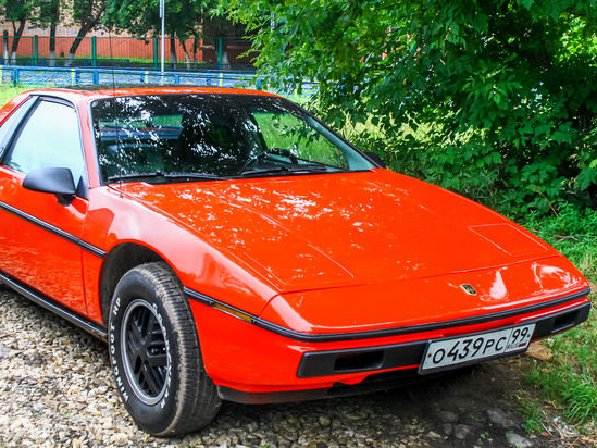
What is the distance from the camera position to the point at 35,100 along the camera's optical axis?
420cm

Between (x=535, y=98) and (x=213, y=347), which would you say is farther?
(x=535, y=98)

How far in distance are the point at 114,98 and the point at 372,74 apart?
337 centimetres

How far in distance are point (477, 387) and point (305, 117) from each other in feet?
5.84

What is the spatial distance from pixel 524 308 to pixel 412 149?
13.0ft

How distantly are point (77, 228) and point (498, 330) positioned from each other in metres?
1.88

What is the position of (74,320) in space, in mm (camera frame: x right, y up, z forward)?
(-1096, -471, 3482)

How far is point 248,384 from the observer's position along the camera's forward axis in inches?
99.6

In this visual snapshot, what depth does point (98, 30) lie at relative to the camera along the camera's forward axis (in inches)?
1913

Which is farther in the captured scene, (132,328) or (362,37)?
(362,37)

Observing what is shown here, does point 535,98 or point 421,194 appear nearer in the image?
point 421,194

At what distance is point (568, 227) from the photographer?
573 centimetres

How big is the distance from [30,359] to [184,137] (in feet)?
4.64

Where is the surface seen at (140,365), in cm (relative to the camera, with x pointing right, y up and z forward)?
(-67, -60, 302)

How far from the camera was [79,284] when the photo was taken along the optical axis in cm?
333

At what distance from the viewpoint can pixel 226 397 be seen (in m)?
2.67

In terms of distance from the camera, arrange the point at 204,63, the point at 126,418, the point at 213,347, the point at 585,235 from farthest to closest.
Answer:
the point at 204,63 → the point at 585,235 → the point at 126,418 → the point at 213,347

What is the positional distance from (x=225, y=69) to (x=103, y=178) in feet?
118

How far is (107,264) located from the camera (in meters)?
3.13

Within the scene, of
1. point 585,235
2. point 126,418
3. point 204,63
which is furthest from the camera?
point 204,63

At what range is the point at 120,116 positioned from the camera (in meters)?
3.58

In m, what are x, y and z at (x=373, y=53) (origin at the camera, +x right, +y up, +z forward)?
(0.67, 1.53, 6.50)

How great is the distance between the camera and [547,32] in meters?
6.05
